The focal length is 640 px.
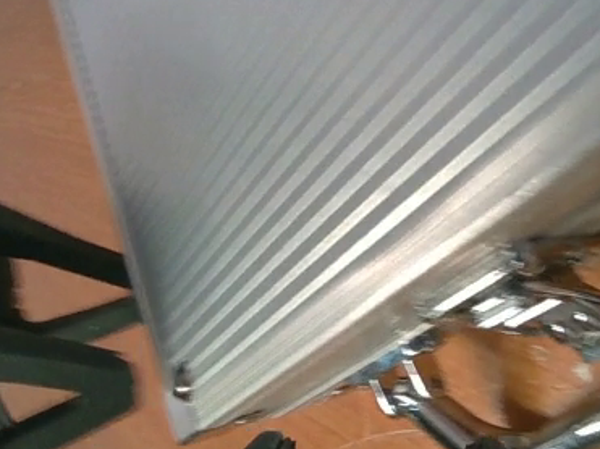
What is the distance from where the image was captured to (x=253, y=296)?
0.455 feet

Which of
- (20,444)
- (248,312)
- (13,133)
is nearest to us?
(248,312)

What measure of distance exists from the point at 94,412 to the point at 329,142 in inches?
4.06

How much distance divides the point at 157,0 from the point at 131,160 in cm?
4.5

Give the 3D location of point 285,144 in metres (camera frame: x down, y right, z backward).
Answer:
(-0.016, -0.003, -0.127)

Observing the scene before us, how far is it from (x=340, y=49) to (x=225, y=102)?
0.04m

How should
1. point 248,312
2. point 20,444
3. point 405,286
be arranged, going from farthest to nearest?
point 20,444
point 248,312
point 405,286

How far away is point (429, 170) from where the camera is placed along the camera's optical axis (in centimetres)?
9.6

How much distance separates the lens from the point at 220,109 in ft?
0.48

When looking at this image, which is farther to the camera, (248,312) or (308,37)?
(248,312)

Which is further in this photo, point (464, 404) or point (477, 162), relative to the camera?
point (464, 404)

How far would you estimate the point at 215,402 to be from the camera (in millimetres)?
156

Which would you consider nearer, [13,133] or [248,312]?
[248,312]

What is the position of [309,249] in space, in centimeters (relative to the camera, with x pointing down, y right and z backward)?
(0.5, 0.2, -12.2)

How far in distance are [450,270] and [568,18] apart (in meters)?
0.04

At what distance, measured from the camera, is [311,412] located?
234mm

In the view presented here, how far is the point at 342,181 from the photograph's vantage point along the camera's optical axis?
0.372 ft

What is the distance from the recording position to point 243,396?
0.477 feet

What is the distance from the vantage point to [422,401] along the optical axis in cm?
14.9

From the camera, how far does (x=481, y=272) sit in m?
0.10

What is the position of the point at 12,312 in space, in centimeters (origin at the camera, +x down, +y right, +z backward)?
(3.2, -10.2, -23.8)

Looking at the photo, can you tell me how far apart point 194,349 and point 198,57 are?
72 mm

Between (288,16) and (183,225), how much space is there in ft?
0.21
